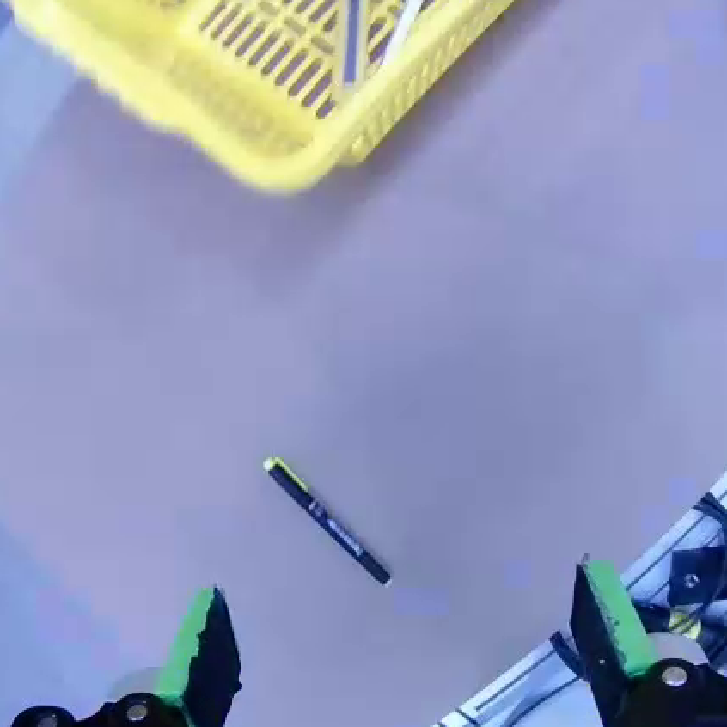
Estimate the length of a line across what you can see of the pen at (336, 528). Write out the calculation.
Real span ≈ 13.4 cm
Edge pixels: (267, 459), (390, 582)
Span in the image = √((390 − 267)² + (582 − 459)²) = 174 px
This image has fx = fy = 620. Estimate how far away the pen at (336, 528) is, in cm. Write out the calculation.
Depth = focal length × real span ÷ span in the image = 620 × 13.4 ÷ 174 = 47.7 cm
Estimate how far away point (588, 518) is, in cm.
44.1
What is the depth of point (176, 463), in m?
0.483
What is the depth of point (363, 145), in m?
0.370
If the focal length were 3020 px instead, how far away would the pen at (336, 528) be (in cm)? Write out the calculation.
Depth = focal length × real span ÷ span in the image = 3020 × 13.4 ÷ 174 = 232.6 cm
